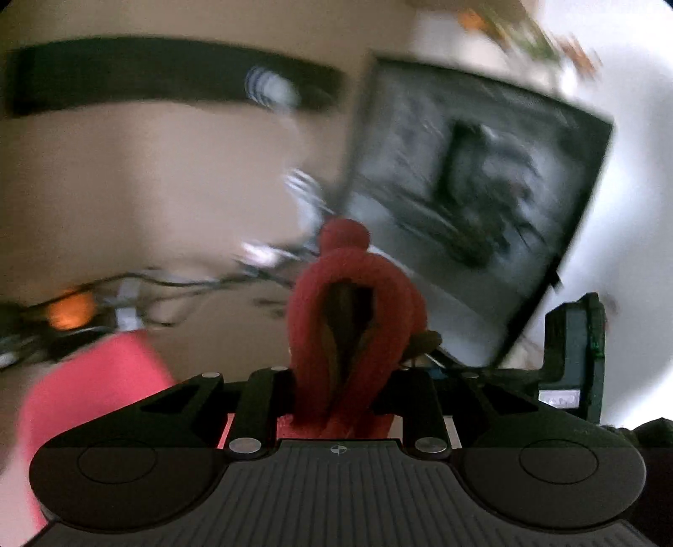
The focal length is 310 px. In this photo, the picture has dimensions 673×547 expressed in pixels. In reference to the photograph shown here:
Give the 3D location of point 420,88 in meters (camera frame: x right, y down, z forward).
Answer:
(0.119, -0.266, 0.385)

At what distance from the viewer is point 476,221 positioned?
0.39 metres

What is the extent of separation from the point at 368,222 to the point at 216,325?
0.945ft

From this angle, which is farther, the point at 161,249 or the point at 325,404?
the point at 161,249

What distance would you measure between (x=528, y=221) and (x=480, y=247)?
7.8 cm

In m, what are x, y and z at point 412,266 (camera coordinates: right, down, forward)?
(0.115, -0.013, 0.475)

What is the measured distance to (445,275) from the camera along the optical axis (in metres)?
0.44

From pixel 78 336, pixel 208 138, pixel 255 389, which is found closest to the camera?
pixel 255 389

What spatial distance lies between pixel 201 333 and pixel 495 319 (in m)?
0.40

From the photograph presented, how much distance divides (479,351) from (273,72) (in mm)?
486

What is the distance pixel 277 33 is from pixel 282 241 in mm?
349

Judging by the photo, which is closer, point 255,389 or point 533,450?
point 533,450

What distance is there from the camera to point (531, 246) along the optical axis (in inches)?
13.14

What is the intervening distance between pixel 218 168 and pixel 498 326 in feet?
1.46

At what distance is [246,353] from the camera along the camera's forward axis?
15.10 inches

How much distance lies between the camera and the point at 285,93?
39.7 cm

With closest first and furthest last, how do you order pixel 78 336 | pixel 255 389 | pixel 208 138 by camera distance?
pixel 255 389
pixel 78 336
pixel 208 138

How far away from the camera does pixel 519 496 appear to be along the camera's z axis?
39 mm

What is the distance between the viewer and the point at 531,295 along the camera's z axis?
343 mm

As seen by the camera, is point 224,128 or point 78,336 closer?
point 78,336

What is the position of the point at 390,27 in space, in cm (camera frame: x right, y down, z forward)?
(9.9, -45.4, 44.4)

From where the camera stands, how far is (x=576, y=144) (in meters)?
0.26

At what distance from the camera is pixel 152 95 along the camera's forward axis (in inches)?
11.00
